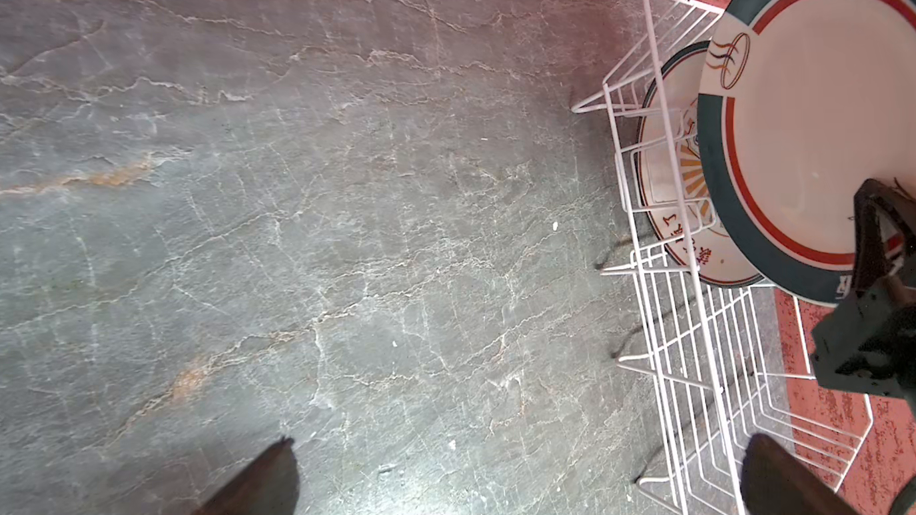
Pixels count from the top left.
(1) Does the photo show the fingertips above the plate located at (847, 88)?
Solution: no
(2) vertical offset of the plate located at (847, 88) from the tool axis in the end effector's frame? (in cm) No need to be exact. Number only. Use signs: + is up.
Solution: +3
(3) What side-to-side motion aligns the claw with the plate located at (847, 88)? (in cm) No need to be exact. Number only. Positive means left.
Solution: -20
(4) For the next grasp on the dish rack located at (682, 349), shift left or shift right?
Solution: right
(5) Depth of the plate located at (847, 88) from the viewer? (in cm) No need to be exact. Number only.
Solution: 27
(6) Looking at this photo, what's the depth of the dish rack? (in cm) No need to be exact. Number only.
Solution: 48
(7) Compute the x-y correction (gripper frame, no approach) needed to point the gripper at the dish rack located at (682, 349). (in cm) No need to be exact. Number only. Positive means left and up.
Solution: -18, -26
